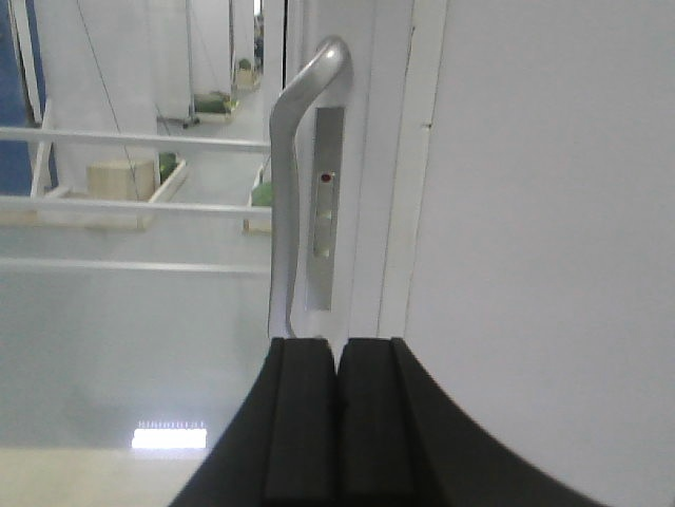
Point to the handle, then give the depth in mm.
(287, 180), 437 millimetres
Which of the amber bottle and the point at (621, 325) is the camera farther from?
can't see any amber bottle
